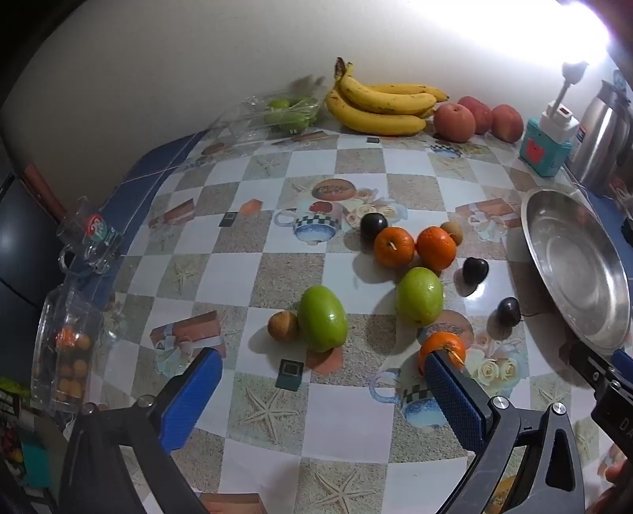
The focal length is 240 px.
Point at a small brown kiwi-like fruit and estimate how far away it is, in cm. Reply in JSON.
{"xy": [451, 227], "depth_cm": 20.5}
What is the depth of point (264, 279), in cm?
23.3
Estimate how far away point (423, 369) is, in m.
0.161
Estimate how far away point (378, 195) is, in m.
0.267
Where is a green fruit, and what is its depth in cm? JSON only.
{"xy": [321, 316], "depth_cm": 17.1}
